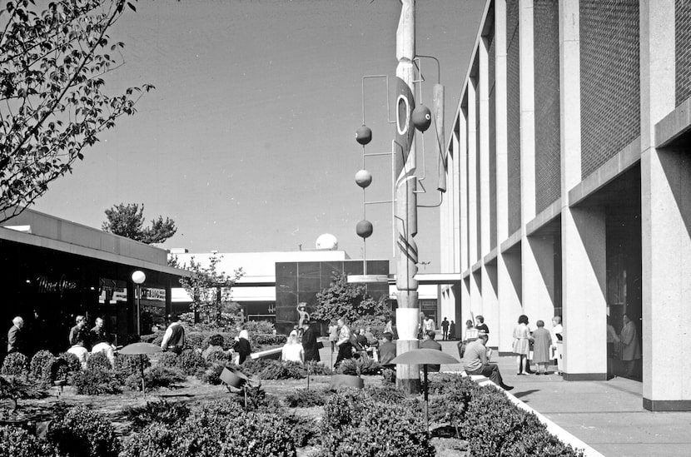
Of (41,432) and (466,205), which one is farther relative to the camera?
(466,205)

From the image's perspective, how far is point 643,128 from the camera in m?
12.2

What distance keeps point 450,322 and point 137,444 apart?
146 ft

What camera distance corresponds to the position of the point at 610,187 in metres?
15.5

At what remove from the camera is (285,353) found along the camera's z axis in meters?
20.3

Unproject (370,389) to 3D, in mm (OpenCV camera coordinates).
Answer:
(431, 2740, 12328)

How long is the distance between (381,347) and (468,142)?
25827 millimetres

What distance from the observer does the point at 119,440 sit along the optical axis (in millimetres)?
8430

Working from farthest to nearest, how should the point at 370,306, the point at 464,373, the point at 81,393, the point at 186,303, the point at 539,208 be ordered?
1. the point at 186,303
2. the point at 370,306
3. the point at 539,208
4. the point at 464,373
5. the point at 81,393

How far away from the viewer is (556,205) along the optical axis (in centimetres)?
1920

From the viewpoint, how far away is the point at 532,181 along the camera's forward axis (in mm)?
23141

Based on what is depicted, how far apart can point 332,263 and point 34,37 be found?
4064 centimetres

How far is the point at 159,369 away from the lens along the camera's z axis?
1689 cm

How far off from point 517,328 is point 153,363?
10.7 m

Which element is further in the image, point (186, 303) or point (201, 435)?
point (186, 303)

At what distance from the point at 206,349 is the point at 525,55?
15.0 metres

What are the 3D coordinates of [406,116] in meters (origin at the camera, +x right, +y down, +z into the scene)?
(1.20, -2.21, 14.29)

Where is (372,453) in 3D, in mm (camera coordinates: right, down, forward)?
(272, 2263, 7316)

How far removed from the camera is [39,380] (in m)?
15.5

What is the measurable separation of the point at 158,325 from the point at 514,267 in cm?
2528

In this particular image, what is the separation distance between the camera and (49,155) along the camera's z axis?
934 centimetres

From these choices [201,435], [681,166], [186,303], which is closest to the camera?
[201,435]

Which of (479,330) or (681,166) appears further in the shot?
(479,330)
